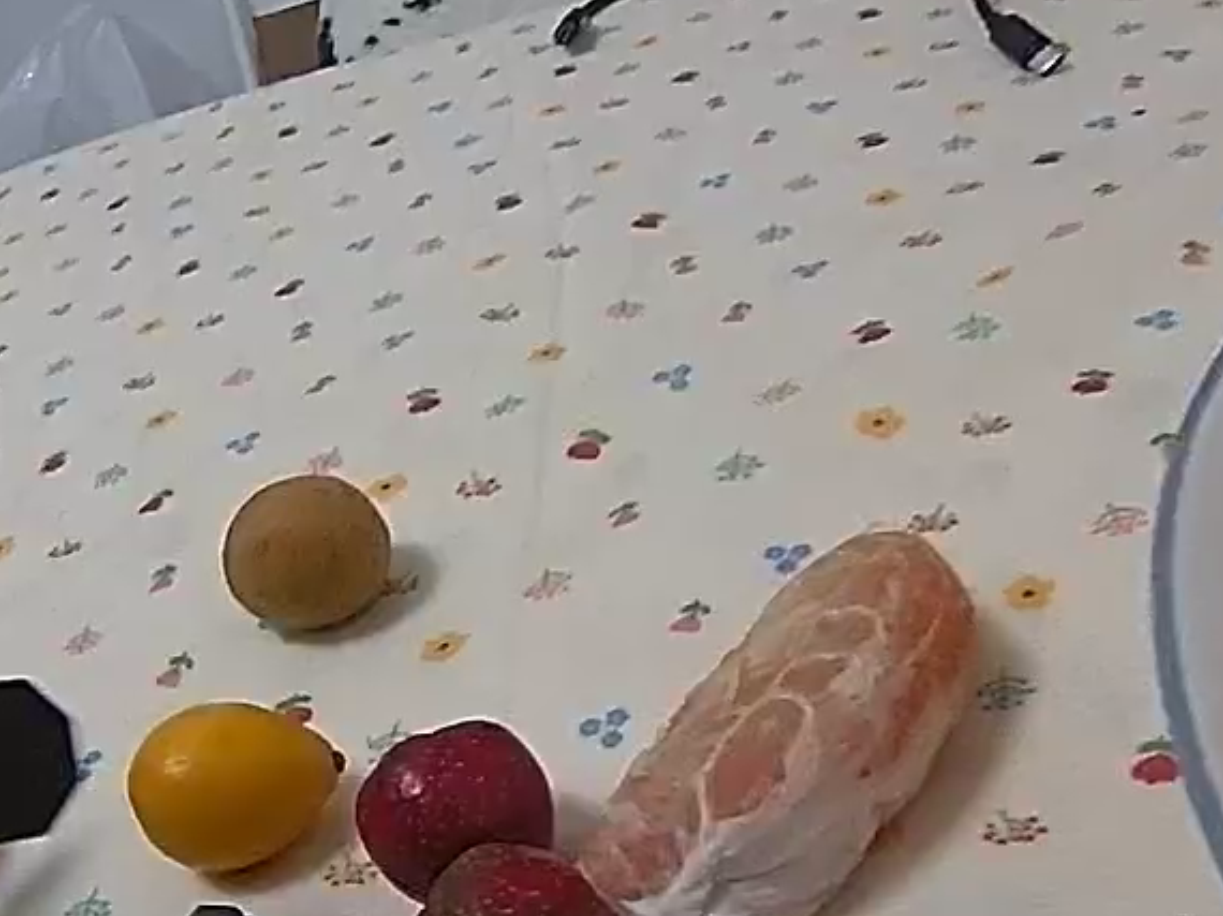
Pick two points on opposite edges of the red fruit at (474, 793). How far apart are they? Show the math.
Real size ≈ 2.4 cm
Opposite edges: (361, 838), (541, 768)
Apparent size = √((541 - 361)² + (838 - 768)²) = 193 px
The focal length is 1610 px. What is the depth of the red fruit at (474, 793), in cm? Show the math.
Distance from the camera = focal length × real size / apparent size = 1610 × 2.4 / 193 = 20.0 cm
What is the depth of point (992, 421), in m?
0.253
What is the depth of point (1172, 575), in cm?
15.5
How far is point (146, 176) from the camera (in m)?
0.484
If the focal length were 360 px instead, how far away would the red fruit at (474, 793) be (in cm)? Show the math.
Distance from the camera = focal length × real size / apparent size = 360 × 2.4 / 193 = 4.5 cm
